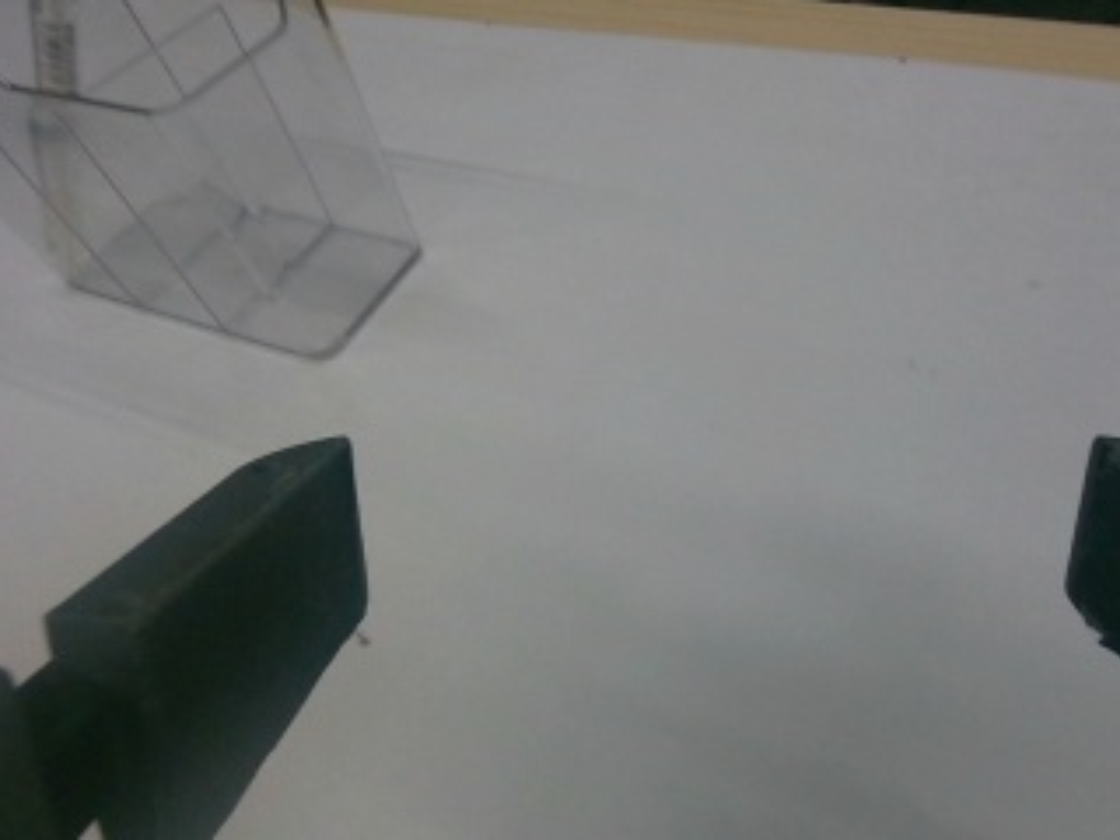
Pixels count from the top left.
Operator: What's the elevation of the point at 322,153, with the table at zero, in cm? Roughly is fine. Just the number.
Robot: 5
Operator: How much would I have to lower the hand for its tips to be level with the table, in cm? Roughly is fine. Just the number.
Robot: 7
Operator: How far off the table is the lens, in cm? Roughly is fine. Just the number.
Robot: 17
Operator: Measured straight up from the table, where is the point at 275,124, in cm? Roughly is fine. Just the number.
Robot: 7
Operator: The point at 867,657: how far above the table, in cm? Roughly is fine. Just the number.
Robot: 0
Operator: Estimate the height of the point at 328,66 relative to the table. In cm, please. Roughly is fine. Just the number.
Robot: 7
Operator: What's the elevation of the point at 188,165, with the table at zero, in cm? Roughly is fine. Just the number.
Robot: 7
